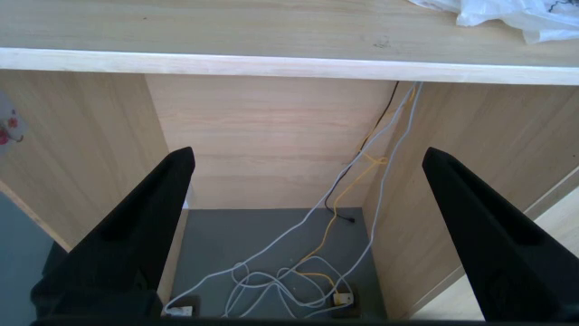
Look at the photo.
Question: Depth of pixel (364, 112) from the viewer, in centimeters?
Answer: 89.4cm.

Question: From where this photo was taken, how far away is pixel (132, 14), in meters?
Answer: 0.282m.

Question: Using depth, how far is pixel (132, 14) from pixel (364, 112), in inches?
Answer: 28.3in.

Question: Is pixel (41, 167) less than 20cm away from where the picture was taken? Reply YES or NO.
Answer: NO.

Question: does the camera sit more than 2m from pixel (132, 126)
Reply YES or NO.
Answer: NO.

